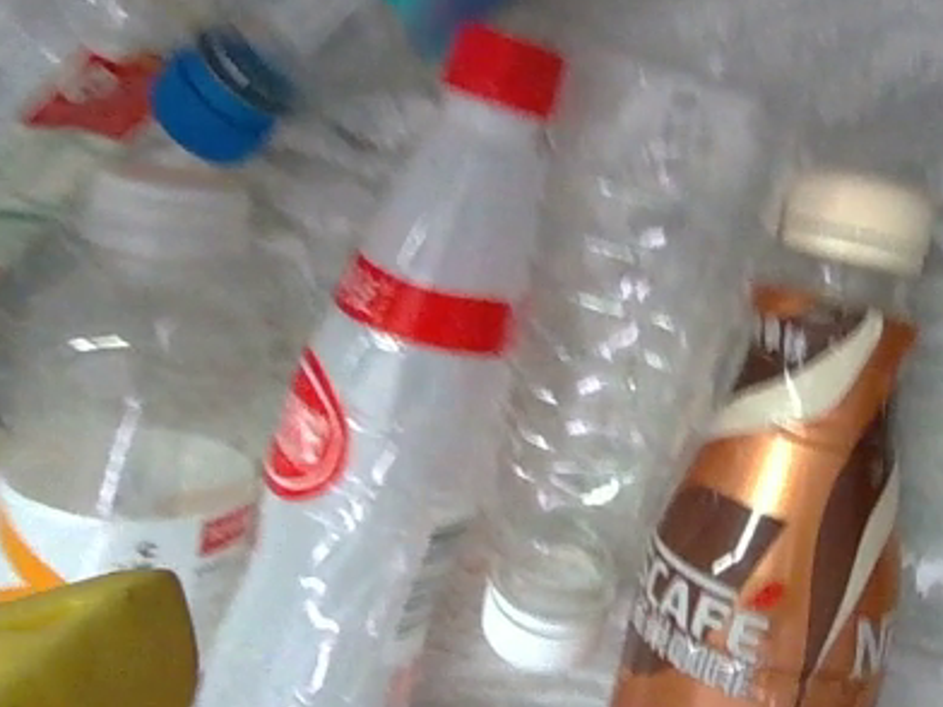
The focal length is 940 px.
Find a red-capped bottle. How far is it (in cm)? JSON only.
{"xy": [383, 496], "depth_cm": 22.8}
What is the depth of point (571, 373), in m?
0.257
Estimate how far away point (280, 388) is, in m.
0.287
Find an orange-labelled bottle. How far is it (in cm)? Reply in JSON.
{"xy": [92, 484], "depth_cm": 24.2}
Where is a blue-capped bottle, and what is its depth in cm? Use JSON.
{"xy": [215, 99], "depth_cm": 23.2}
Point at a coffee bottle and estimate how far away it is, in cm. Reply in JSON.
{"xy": [768, 640], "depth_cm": 19.0}
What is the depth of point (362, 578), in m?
0.233
